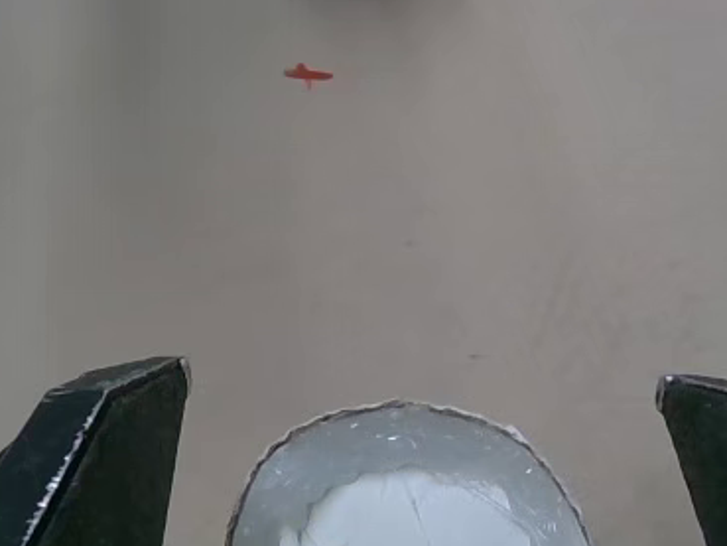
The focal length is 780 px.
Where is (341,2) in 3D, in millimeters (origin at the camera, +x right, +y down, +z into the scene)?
(-8, -99, 296)

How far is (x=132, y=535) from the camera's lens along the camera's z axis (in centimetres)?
7.7

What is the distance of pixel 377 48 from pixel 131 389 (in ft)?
0.73

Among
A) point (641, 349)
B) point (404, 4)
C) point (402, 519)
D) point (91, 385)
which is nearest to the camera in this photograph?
point (91, 385)

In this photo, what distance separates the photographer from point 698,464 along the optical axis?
3.80 inches

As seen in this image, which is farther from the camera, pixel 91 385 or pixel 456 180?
pixel 456 180

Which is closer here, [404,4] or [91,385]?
[91,385]

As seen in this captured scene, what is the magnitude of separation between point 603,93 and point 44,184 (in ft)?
0.61

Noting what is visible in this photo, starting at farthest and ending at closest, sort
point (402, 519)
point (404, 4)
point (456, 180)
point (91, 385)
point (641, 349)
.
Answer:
1. point (404, 4)
2. point (456, 180)
3. point (641, 349)
4. point (402, 519)
5. point (91, 385)

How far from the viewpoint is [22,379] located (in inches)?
8.34

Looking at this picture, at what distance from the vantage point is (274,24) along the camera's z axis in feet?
0.96

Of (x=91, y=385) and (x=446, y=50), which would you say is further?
(x=446, y=50)

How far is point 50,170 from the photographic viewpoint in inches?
9.99

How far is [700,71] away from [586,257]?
91 millimetres

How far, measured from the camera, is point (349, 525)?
109mm

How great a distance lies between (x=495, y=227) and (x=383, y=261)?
3.5 centimetres

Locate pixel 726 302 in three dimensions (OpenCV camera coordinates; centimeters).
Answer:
(10.1, 0.8, 21.5)

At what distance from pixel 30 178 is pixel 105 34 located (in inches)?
2.74

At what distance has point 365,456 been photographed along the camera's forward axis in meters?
0.11

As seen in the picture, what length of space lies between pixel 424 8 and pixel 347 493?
224mm

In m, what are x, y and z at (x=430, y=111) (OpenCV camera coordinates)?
(0.022, -0.053, 0.263)

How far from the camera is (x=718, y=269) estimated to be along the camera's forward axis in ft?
0.73

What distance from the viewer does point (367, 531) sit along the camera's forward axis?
0.355 feet
